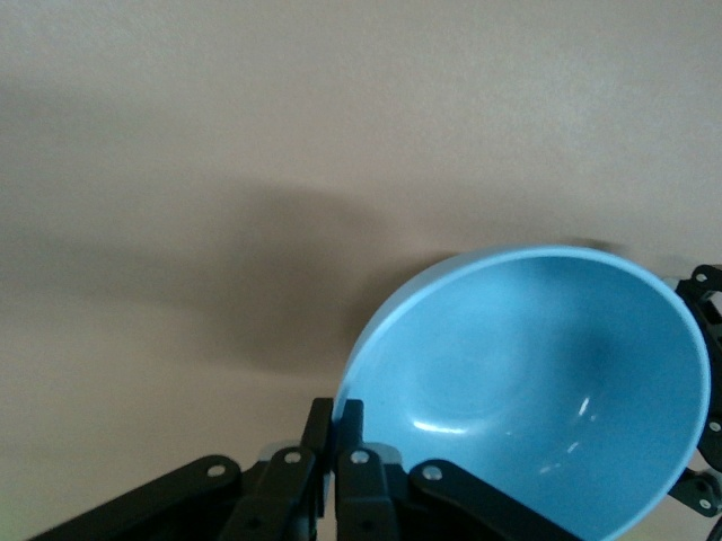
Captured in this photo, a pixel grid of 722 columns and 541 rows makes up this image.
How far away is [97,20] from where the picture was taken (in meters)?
0.240

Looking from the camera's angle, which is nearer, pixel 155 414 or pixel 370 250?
pixel 370 250

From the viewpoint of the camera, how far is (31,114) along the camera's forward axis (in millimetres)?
253

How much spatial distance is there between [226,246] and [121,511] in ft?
0.704

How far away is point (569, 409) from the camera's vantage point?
0.606ft

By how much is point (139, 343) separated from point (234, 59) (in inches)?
7.99

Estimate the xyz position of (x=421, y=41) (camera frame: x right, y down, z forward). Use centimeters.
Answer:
(3.4, -14.2, 26.2)

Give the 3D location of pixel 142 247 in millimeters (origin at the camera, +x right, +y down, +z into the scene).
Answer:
(-146, -18, 287)

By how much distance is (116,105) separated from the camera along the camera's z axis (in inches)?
10.08

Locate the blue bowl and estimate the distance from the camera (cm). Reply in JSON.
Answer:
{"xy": [542, 384], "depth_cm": 18.8}

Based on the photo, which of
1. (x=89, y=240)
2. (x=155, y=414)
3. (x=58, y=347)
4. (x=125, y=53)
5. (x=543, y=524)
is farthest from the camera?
(x=155, y=414)

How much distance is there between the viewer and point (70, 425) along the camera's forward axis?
0.329m

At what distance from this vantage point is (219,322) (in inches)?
12.30

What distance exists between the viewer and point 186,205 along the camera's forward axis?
0.281m

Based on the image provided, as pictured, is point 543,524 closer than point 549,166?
Yes

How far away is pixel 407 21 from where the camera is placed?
0.258 m

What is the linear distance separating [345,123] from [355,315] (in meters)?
0.134

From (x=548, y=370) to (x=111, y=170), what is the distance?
27.1cm
